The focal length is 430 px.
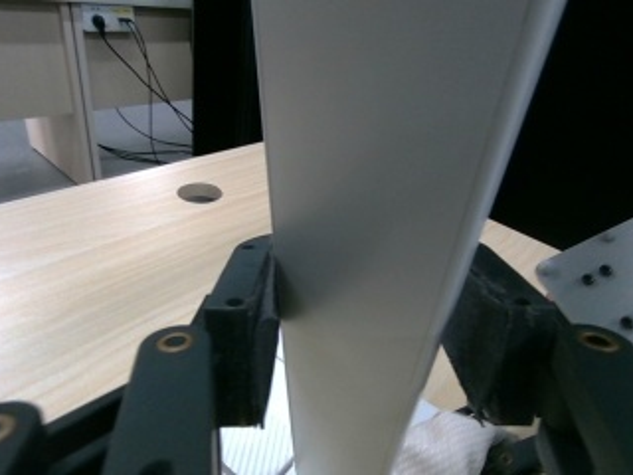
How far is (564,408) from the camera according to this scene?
6.5 centimetres

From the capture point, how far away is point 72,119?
155.8 centimetres

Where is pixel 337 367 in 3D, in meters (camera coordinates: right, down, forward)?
(0.005, 0.029, 0.097)

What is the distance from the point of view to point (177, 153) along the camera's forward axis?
6.570 ft

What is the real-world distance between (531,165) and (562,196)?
111mm

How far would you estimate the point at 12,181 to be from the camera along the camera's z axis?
5.555ft

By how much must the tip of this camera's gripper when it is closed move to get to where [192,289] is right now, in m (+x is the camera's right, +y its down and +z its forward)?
(-0.112, 0.035, 0.237)

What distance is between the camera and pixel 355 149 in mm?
66

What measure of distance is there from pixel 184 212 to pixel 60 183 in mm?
1572

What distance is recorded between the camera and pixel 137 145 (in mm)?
2044

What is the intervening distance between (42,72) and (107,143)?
0.66 m

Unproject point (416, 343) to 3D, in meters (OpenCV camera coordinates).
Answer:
(0.019, 0.020, 0.080)

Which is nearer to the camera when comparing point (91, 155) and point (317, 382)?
point (317, 382)

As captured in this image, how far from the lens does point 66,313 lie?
0.31 m

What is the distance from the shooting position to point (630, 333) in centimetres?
14.0

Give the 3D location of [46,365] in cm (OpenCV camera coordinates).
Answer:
(-17.1, 8.1, 27.2)

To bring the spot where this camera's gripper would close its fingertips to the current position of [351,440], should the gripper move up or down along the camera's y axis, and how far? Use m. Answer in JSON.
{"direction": "down", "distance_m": 0.047}

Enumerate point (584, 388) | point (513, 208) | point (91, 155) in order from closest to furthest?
point (584, 388), point (513, 208), point (91, 155)

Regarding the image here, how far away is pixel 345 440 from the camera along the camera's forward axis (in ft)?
0.38

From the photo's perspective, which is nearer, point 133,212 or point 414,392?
point 414,392

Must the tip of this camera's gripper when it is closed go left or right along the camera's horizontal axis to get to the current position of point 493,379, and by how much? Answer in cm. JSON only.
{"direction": "right", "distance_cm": 2.0}

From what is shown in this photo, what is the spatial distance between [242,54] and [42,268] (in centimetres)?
129.4

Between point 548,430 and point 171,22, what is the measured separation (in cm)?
179.1

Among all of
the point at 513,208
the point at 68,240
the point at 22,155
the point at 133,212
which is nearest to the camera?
the point at 68,240

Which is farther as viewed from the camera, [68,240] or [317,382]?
[68,240]

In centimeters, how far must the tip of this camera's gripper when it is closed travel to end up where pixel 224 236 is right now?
32.7

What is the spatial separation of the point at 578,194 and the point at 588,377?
116.4cm
